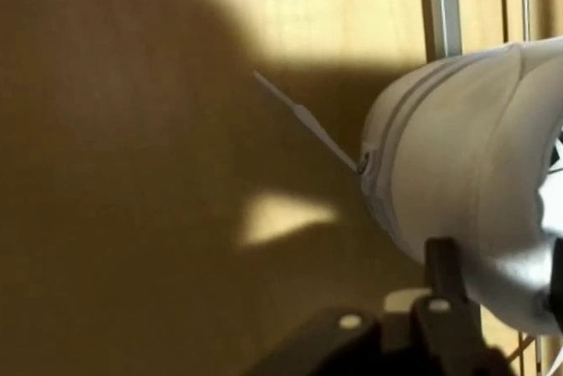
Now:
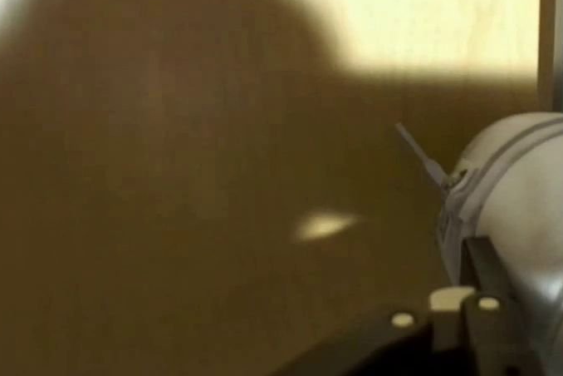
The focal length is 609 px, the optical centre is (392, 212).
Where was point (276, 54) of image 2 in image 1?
[132, 17]
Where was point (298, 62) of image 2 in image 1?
[157, 24]
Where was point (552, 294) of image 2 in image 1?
moved
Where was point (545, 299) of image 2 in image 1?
moved
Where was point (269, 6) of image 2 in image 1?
out of view
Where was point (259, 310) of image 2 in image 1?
[154, 291]
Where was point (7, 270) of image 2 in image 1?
out of view
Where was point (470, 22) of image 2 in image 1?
out of view
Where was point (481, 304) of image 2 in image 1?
on the gripper
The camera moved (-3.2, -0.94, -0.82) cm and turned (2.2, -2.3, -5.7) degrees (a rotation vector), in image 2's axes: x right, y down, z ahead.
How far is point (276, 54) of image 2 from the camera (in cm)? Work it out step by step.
In image 1: (132, 17)
Lens distortion: small
With the camera's turn undone = (132, 17) rotated by (-2.2, 2.3, 5.7) degrees = (182, 22)
Shift in x = 182 − 276 = -94 px
Pixels from centre = 182 − 392 = -210 px
Depth = (focal length × move right − pixels from centre × move ahead) ÷ shift = (609 × (-3.2) − (-210) × (-0.82)) ÷ (-94) = (-1948.8 − 172.2) ÷ (-94) = -2121 ÷ (-94) = 22.6 cm
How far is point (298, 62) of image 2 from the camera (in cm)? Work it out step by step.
In image 1: (157, 24)
Lens distortion: small
With the camera's turn undone = (157, 24) rotated by (-2.2, 2.3, 5.7) degrees = (205, 31)
Shift in x = 205 − 298 = -93 px
Pixels from centre = 205 − 392 = -187 px
Depth = (focal length × move right − pixels from centre × move ahead) ÷ shift = (609 × (-3.2) − (-187) × (-0.82)) ÷ (-93) = (-1948.8 − 153.34) ÷ (-93) = -2102.14 ÷ (-93) = 22.6 cm
